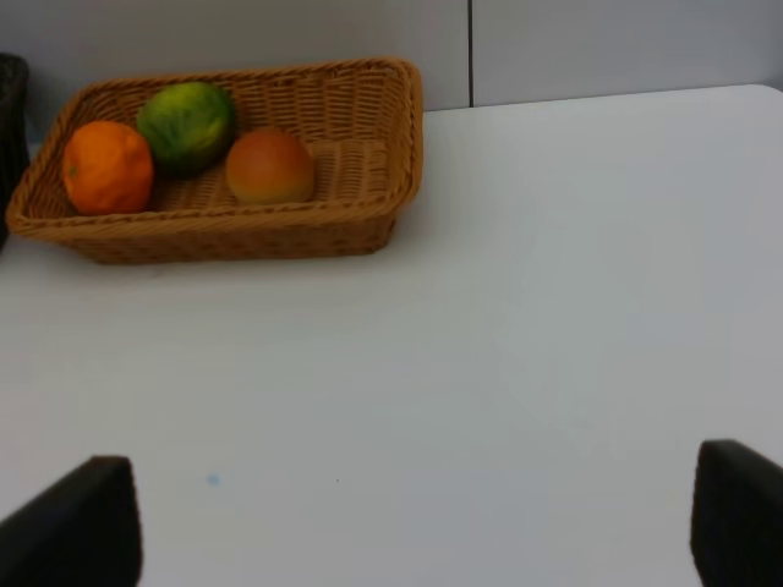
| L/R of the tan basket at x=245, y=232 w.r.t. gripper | Left |
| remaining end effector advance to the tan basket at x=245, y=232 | 39.2 centimeters |
